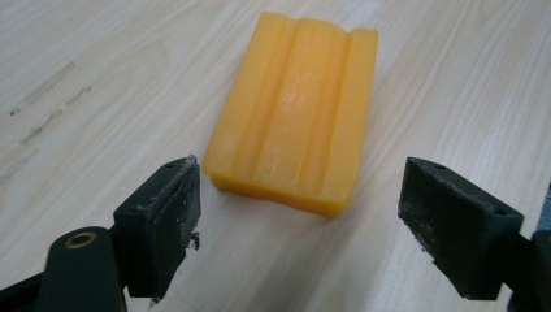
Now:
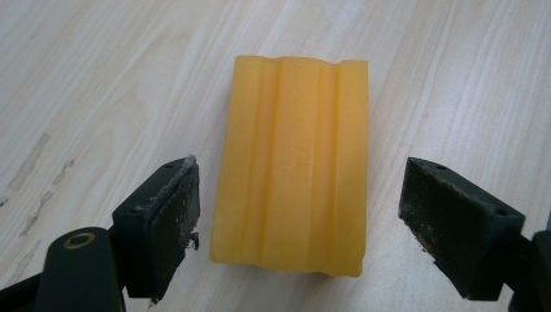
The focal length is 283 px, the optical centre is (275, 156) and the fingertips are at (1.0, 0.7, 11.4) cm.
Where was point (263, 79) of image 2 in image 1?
[280, 37]
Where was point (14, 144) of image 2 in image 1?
[41, 67]
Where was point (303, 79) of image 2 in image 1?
[318, 39]
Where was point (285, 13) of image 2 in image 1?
[310, 3]
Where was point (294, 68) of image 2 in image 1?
[311, 29]
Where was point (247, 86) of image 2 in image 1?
[265, 40]
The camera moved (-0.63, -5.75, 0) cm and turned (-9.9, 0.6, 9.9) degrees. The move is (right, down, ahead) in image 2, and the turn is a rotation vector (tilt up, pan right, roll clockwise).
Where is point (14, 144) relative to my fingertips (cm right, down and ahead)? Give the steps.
In image 1: (41, 67)
Lens distortion: small
Corrected for the turn = (41, 67) rotated by (9.9, -0.6, -9.9) degrees = (5, 55)
Shift in y = 55 − 144 = -89 px
Pixels from centre = 55 − 156 = -101 px
Depth = (focal length × move down − pixels from centre × move ahead) ÷ shift = (283 × (-5.75) − (-101) × 0) ÷ (-89) = (-1627.25 − 0) ÷ (-89) = -1627.25 ÷ (-89) = 18.3 cm
Right of the camera = (x − centre x) × depth ÷ focal length = (14 − 275) × 18.3 ÷ 283 = -16.9 cm
Down from the camera = (y − centre y) × depth ÷ focal length = (144 − 156) × 18.3 ÷ 283 = -0.8 cm
Offset = (right, down, depth) − fingertips = (-16.9, -0.8, 18.3) − (1.0, 0.7, 11.4) = (-17.9, -1.5, 6.9) cm
Is that point where the fingertips would close? no
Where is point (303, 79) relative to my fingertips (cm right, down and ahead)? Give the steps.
In image 1: (318, 39)
Lens distortion: small
Corrected for the turn = (318, 39) rotated by (9.9, -0.6, -9.9) degrees = (292, -29)
Shift in y = -29 − 79 = -108 px
Pixels from centre = -29 − 156 = -185 px
Depth = (focal length × move down − pixels from centre × move ahead) ÷ shift = (283 × (-5.75) − (-185) × 0) ÷ (-108) = (-1627.25 − 0) ÷ (-108) = -1627.25 ÷ (-108) = 15.1 cm
Right of the camera = (x − centre x) × depth ÷ focal length = (303 − 275) × 15.1 ÷ 283 = 1.5 cm
Down from the camera = (y − centre y) × depth ÷ focal length = (79 − 156) × 15.1 ÷ 283 = -4.1 cm
Offset = (right, down, depth) − fingertips = (1.5, -4.1, 15.1) − (1.0, 0.7, 11.4) = (0.5, -4.8, 3.7) cm
Is that point where the fingertips would close? no
